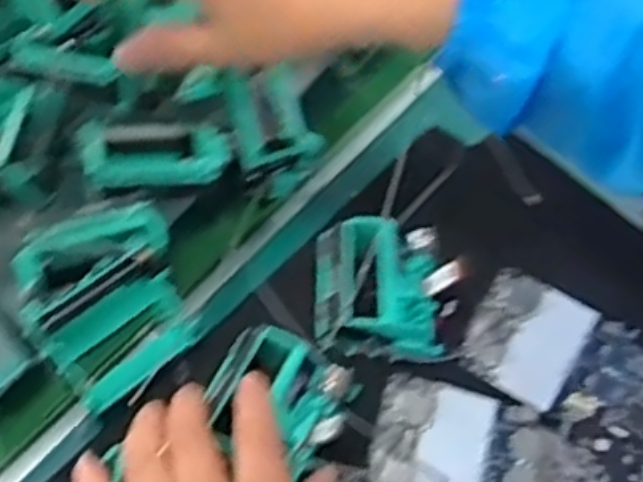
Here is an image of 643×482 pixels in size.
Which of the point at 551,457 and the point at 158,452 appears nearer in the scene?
the point at 158,452

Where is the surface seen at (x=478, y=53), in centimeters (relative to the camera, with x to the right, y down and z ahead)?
(6.5, -7.8, 37.6)

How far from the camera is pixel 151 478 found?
0.364 m

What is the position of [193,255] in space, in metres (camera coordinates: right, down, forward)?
(-0.068, 0.008, 0.478)

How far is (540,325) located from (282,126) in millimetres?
172

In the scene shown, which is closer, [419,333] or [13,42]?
[419,333]

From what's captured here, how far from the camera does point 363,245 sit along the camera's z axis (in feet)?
1.511

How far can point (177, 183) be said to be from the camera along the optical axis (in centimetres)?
46.2

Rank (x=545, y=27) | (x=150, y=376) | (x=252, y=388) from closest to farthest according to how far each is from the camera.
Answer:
(x=545, y=27)
(x=252, y=388)
(x=150, y=376)

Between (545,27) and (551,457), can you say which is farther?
(551,457)

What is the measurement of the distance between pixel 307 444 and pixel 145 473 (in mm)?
79

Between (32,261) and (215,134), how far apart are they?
0.119 m

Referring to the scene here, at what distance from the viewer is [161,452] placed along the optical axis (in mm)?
373

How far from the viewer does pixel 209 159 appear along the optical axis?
1.558 feet

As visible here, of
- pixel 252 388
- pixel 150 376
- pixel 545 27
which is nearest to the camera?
pixel 545 27

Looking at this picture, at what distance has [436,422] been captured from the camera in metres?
0.448

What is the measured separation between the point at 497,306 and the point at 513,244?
3.7cm

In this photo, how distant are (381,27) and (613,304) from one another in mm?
211

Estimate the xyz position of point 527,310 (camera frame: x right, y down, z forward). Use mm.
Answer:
(110, 38, 487)

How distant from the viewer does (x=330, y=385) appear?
0.425 m

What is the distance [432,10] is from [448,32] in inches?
0.46

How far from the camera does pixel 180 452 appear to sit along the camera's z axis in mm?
372

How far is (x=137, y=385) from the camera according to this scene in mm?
446
